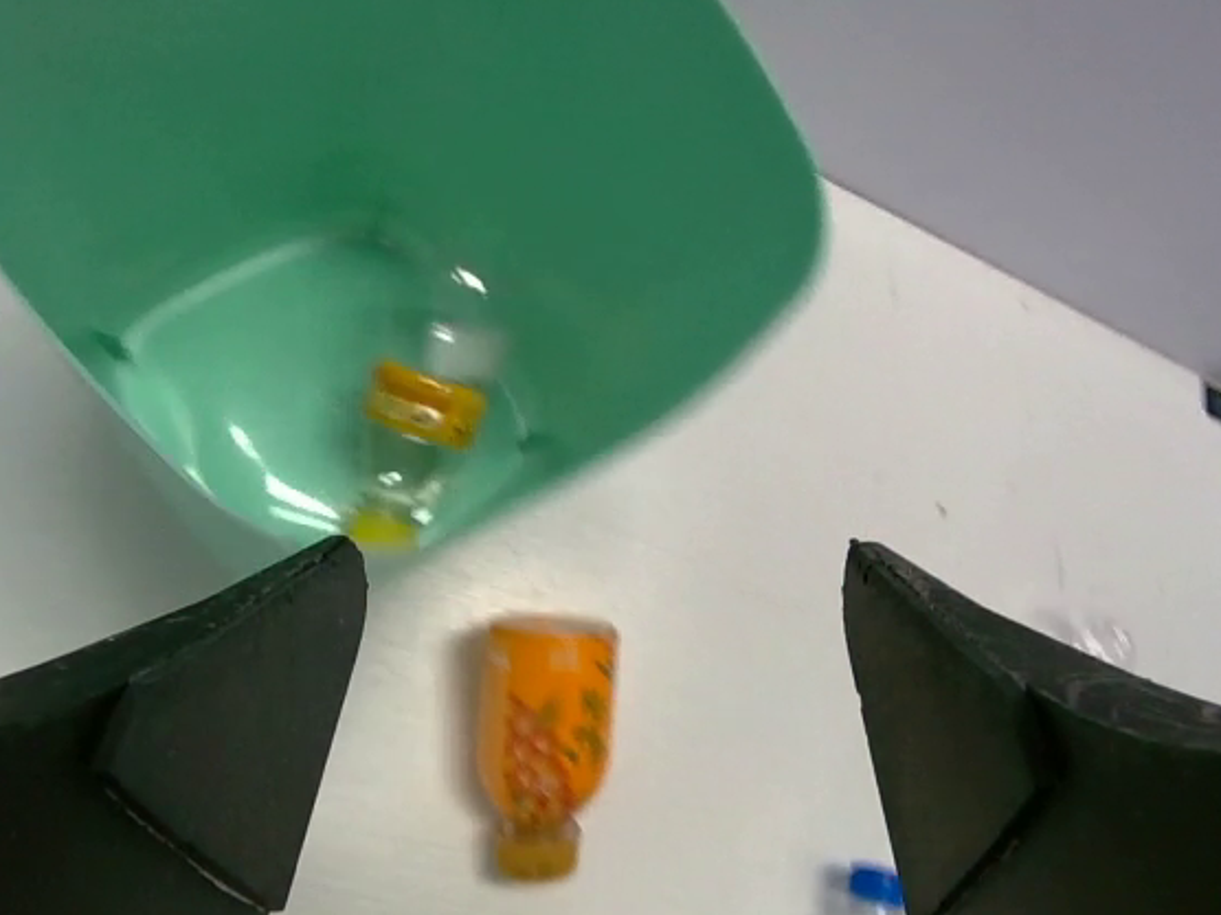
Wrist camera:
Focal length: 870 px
- In the wrist camera image, does the orange bottle need to be moved right or left to be at the blue cap near x=875, y=883?
- Right
- Would the orange bottle be too wide for fingers opened to 4 centimeters?
- Yes
- For the blue cap near x=875, y=883 to reach the orange bottle, which vertical direction in the image does it need to move?
- Up
